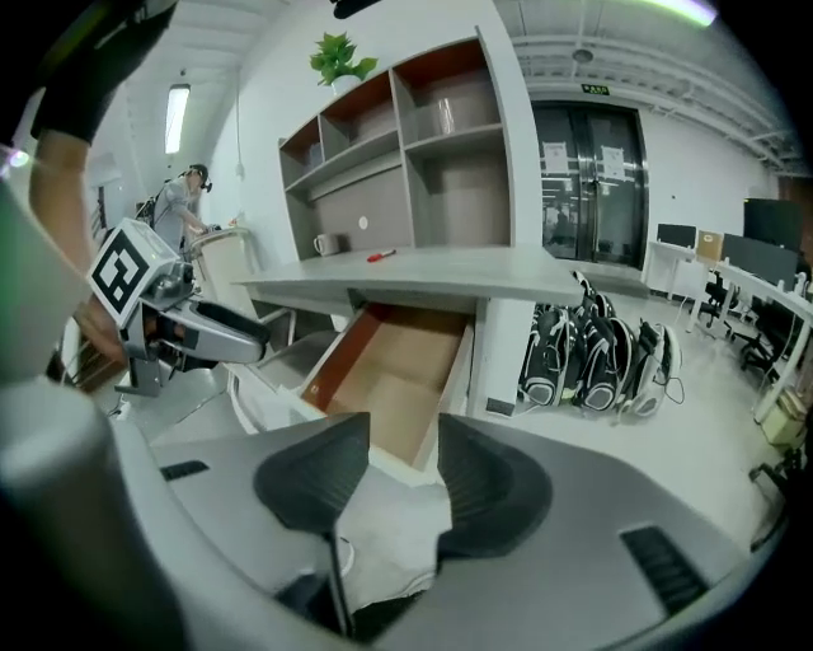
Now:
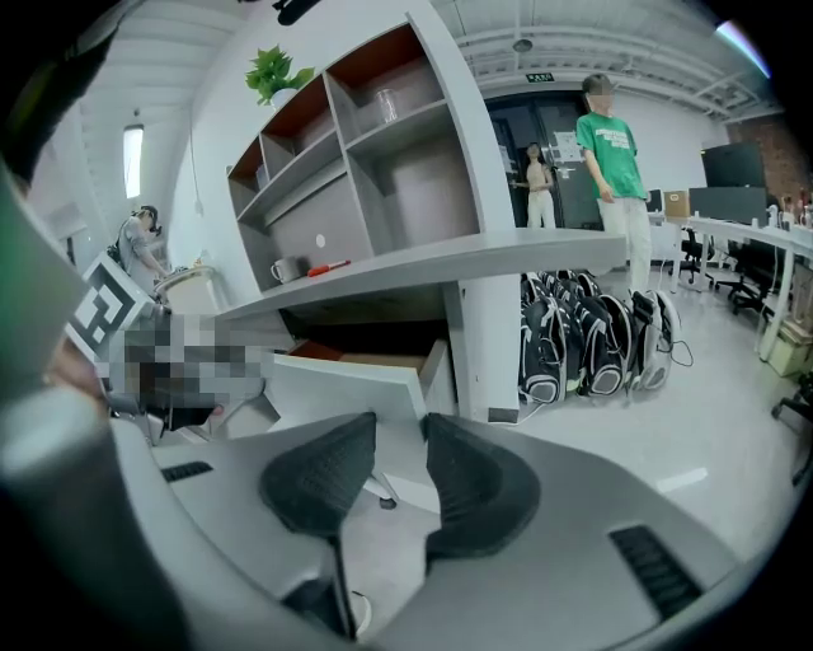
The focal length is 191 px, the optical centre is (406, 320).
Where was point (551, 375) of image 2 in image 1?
[550, 380]
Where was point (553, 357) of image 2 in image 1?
[555, 365]
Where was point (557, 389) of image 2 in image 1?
[552, 394]
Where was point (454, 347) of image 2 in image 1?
[476, 338]
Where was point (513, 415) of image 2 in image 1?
[509, 408]
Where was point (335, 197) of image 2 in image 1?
[384, 186]
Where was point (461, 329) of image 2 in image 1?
[483, 326]
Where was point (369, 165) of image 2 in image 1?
[420, 164]
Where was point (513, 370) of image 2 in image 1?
[517, 369]
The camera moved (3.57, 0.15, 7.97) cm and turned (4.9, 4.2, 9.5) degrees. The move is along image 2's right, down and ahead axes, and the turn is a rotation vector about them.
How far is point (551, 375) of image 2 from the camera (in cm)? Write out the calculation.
Same point in image 1: (550, 380)
Lens distortion: too large to triangulate
Depth by eye ≈ 60.5 cm
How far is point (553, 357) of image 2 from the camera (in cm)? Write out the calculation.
Same point in image 1: (555, 365)
Lens distortion: too large to triangulate
Depth by eye ≈ 60.1 cm
